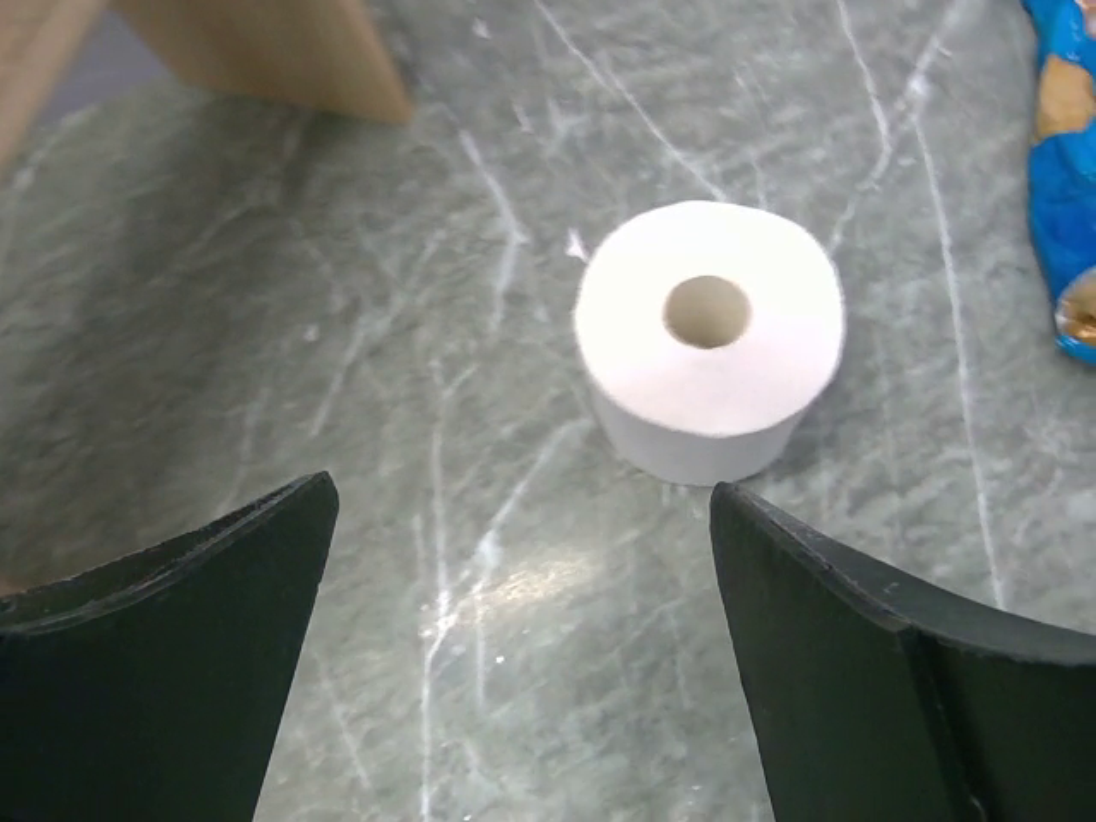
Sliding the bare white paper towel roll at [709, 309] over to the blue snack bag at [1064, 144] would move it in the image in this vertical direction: up.
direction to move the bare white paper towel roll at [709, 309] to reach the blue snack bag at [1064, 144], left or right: right
